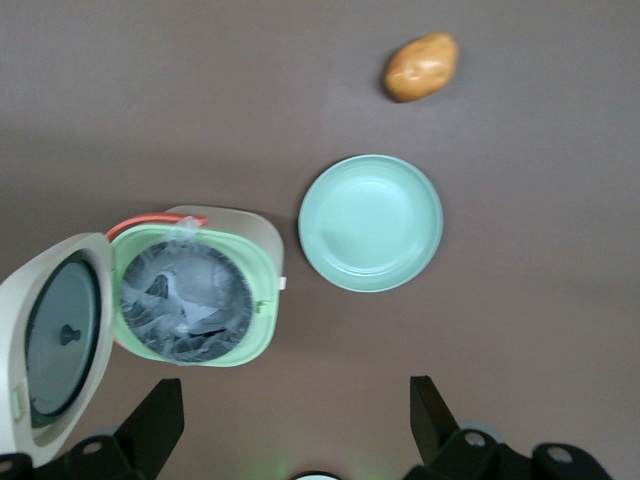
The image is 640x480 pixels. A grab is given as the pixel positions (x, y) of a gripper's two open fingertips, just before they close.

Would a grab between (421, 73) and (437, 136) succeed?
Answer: No

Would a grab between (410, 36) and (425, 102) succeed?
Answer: Yes

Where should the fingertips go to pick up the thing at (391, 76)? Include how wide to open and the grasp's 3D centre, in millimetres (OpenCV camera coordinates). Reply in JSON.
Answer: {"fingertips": [[406, 36], [433, 102]], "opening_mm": 87, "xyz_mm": [122, -217, 488]}

